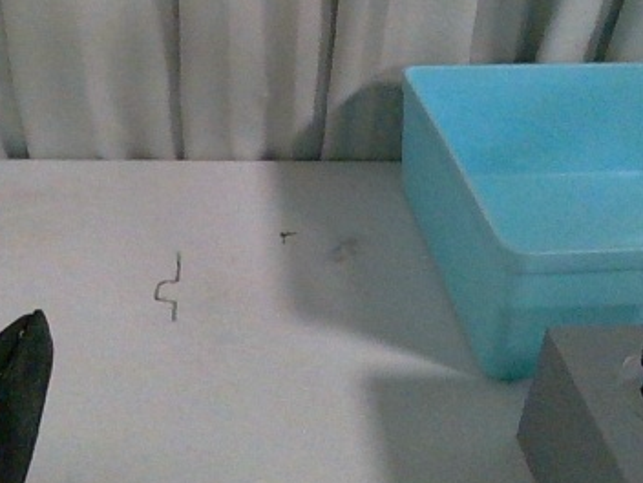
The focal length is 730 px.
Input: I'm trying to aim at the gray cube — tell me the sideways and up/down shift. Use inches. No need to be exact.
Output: 5 inches to the right; 7 inches down.
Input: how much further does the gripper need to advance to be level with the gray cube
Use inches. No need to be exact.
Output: 5 inches.
